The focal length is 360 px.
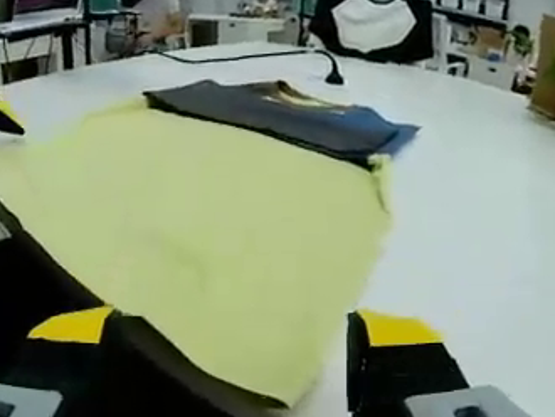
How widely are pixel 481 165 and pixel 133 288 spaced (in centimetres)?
36.9

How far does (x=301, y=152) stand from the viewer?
34.2 cm

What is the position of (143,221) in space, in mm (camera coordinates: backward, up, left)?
(-222, -10, 87)

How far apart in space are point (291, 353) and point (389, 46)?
1196 millimetres

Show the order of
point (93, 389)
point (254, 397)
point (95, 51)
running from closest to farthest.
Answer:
point (93, 389), point (254, 397), point (95, 51)

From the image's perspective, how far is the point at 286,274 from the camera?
19.4cm

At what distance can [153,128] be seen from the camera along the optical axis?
14.45 inches

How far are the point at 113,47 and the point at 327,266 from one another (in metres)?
2.46

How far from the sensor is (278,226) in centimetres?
23.3

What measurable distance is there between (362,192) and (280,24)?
4.09 m

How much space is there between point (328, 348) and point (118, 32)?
250.9cm

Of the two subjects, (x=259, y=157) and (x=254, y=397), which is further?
(x=259, y=157)

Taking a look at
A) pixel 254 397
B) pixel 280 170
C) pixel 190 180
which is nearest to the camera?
pixel 254 397

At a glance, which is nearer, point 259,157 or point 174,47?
point 259,157

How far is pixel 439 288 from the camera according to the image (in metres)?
0.19

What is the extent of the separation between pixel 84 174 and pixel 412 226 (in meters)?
0.26

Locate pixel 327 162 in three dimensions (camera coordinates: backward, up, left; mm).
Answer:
(-326, 42, -46)

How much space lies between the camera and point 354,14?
1152 mm

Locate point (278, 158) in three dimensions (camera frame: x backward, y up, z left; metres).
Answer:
(-0.322, 0.045, -0.001)

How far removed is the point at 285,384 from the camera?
13.4 centimetres

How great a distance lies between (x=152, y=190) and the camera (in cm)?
25.5

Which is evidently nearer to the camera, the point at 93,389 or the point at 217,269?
the point at 93,389

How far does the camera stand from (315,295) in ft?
0.60
